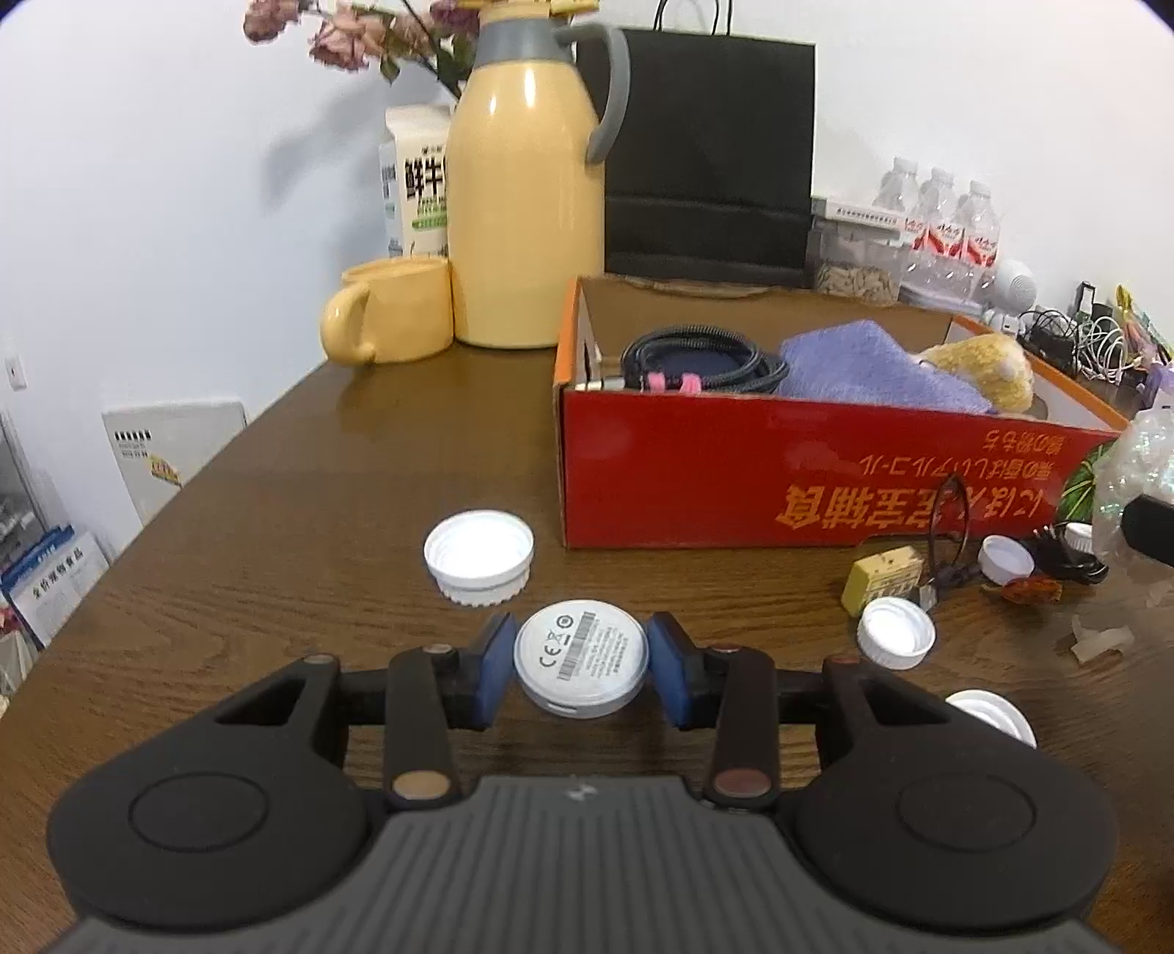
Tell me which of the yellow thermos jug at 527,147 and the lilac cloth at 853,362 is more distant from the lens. the yellow thermos jug
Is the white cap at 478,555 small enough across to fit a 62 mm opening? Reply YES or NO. YES
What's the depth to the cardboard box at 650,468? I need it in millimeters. 201 mm
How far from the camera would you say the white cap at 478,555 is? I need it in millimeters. 199 mm
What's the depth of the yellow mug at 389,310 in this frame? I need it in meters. 0.408 m
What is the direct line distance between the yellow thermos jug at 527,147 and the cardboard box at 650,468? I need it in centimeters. 31.3 cm
